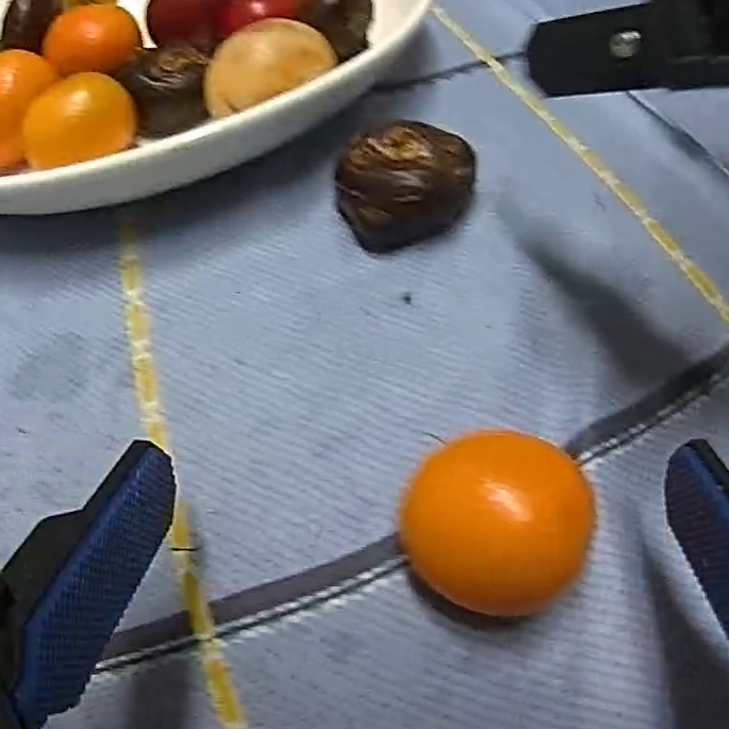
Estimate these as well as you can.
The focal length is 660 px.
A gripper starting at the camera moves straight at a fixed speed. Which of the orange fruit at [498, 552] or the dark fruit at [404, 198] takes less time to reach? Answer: the orange fruit
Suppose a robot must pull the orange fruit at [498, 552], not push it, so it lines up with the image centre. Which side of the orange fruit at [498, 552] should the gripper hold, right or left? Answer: left
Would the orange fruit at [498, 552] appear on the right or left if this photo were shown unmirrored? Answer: right
